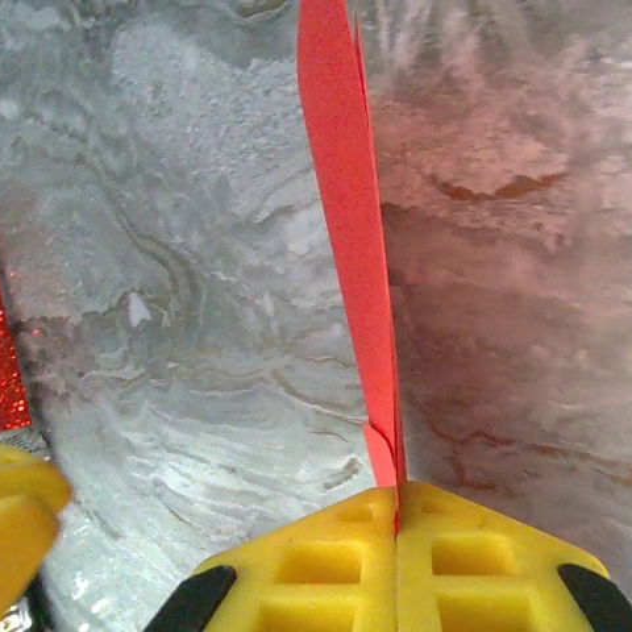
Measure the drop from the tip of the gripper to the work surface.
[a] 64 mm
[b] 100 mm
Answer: [a]
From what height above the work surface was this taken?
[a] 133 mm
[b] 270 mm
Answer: [a]
